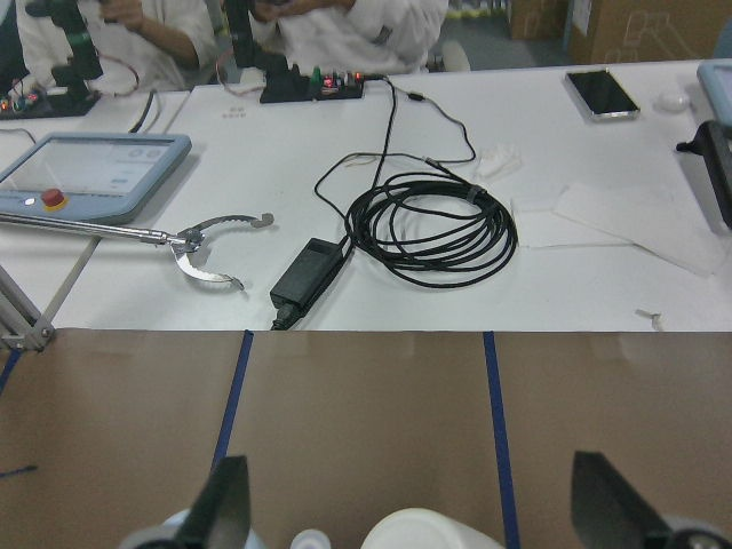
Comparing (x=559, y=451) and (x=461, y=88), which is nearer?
(x=559, y=451)

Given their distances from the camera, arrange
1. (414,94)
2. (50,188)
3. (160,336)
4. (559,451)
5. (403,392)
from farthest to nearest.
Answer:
1. (414,94)
2. (50,188)
3. (160,336)
4. (403,392)
5. (559,451)

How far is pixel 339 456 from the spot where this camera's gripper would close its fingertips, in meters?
0.303

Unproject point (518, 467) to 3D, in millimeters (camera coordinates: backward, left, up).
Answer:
(-427, -121, -155)

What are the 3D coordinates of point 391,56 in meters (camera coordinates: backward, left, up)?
(-1.327, -0.058, 0.544)

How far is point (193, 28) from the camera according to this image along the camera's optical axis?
137.8 centimetres

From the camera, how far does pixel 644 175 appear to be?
0.771 metres

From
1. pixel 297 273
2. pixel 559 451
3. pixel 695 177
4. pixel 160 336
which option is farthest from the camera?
pixel 695 177

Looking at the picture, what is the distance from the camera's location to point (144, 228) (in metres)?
0.795

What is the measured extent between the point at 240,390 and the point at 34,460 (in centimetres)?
18.6

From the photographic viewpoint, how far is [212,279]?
0.691 metres

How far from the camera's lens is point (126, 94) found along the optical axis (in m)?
1.100

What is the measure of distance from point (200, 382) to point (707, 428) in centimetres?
44.5

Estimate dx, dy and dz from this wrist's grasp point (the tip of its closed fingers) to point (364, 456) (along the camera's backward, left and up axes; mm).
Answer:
(-284, 15, -95)

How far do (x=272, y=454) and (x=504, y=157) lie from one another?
58.2cm

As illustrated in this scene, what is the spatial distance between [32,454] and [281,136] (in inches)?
24.96

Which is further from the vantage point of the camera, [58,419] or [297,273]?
[297,273]

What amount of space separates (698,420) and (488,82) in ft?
2.442

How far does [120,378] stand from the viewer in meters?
0.519

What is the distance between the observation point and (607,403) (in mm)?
457

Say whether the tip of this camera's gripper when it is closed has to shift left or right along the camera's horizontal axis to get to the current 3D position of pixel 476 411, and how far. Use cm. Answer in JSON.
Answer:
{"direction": "right", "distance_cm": 8.2}

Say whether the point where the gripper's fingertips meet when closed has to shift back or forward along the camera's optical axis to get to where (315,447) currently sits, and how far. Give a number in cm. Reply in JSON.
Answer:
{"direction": "forward", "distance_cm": 29.3}

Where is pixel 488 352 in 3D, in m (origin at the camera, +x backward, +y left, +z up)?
(-0.502, -0.114, -0.074)

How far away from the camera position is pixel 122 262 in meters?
0.748

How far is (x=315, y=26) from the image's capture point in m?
1.285

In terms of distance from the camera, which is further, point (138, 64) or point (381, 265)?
point (138, 64)
